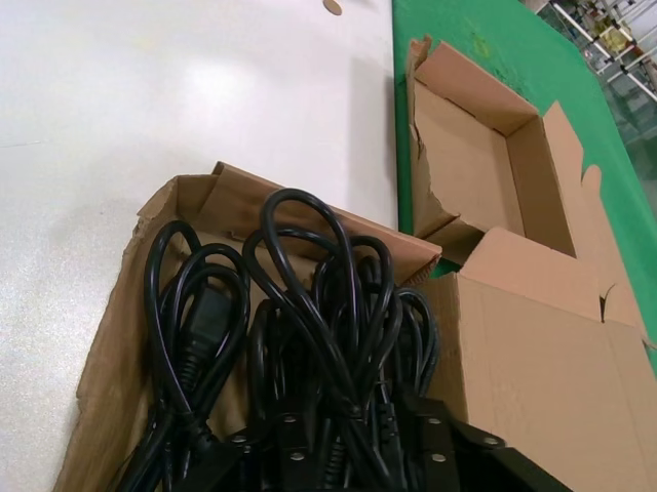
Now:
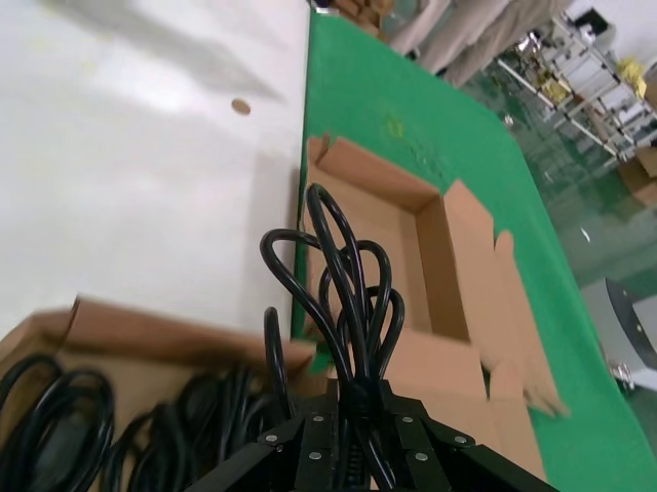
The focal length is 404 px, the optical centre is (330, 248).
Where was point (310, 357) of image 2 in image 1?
[434, 259]
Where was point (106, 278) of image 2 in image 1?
hidden
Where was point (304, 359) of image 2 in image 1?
[427, 260]
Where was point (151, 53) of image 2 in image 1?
out of view
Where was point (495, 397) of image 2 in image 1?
[609, 320]
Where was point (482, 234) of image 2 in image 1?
[573, 165]
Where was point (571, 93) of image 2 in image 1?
[632, 43]
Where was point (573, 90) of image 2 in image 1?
[634, 39]
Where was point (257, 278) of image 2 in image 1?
[363, 182]
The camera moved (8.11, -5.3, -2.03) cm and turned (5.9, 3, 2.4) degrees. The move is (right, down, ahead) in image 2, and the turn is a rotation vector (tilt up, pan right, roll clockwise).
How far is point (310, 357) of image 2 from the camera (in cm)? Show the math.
In image 1: (434, 259)
Lens distortion: small
Corrected for the turn = (434, 259) rotated by (-5.9, -3, -2.4) degrees = (414, 297)
Shift in x = 414 − 310 = 104 px
Pixels from centre = 414 − 330 = 84 px
Depth = (focal length × move right − pixels from centre × move ahead) ÷ shift = (404 × 8.11 − 84 × (-2.03)) ÷ 104 = (3276.44 − (-170.52)) ÷ 104 = 3446.96 ÷ 104 = 33.1 cm
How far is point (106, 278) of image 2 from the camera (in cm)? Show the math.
In image 1: hidden, so can't triangulate
Estimated depth ≈ 32.1 cm
